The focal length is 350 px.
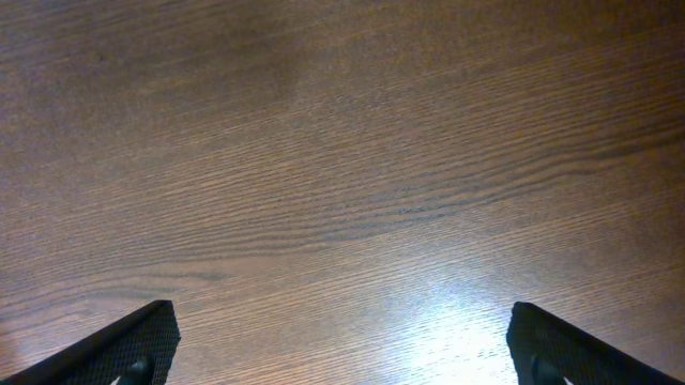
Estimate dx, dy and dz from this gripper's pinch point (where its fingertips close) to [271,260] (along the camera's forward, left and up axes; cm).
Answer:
(14.7, 4.7, -1.3)

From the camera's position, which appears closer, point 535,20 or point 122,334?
point 122,334

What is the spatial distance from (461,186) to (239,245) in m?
0.160

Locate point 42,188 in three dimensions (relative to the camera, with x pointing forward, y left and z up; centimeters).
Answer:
(23.7, 20.5, 0.2)

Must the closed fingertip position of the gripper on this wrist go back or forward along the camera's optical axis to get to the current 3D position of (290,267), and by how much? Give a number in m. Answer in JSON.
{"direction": "forward", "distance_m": 0.147}

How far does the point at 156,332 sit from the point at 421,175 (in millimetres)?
191

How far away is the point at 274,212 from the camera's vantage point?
24.0 cm

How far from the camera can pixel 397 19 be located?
23.4 centimetres

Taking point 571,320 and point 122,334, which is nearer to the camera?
point 122,334

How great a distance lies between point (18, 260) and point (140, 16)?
188 millimetres

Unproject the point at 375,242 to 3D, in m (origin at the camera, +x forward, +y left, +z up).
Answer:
(0.242, -0.025, -0.036)

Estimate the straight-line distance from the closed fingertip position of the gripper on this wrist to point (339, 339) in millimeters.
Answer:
167

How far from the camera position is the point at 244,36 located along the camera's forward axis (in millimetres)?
233

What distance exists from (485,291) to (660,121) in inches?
6.72

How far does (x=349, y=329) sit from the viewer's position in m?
0.245

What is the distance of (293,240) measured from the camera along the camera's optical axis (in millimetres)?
241

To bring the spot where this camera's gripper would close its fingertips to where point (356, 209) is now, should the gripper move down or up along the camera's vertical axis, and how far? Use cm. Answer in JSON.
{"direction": "up", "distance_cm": 2.2}

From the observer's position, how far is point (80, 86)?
0.233 metres

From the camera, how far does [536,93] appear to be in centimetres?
23.8

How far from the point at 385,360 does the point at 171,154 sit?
0.208 m

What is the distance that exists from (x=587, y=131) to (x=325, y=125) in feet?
0.597

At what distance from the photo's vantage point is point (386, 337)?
24.6cm

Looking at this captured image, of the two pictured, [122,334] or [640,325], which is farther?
[640,325]

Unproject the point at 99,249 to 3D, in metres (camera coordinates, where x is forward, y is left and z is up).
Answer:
(0.240, 0.167, -0.041)

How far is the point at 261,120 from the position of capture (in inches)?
9.30
